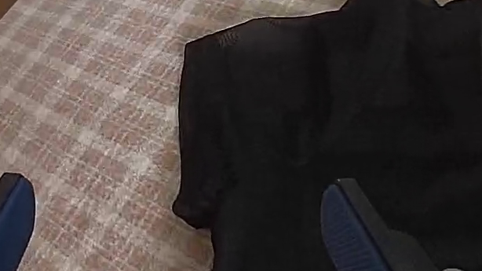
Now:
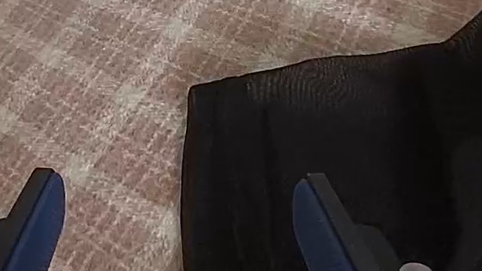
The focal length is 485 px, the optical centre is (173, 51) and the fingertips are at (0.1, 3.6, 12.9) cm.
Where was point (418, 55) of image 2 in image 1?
[319, 18]
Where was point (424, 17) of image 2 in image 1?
out of view
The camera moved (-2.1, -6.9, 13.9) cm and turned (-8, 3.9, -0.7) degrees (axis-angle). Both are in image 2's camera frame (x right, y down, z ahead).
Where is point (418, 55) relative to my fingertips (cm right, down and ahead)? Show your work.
Match in image 1: (319, 18)
Lens distortion: too large to triangulate
Estimated depth ≈ 17.9 cm
Right of the camera ≈ 10.0 cm
Down from the camera ≈ 0.2 cm
Offset = (right, down, depth) − fingertips = (10.0, 0.2, 17.9) − (0.1, 3.6, 12.9) = (9.9, -3.4, 5.0) cm
Between the fingers? no
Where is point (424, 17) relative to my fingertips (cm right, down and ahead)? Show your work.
Match in image 1: out of view, so can't triangulate
Estimated depth ≈ 19.5 cm
Right of the camera ≈ 11.2 cm
Down from the camera ≈ -1.5 cm
Offset = (right, down, depth) − fingertips = (11.2, -1.5, 19.5) − (0.1, 3.6, 12.9) = (11.1, -5.1, 6.6) cm
Between the fingers? no
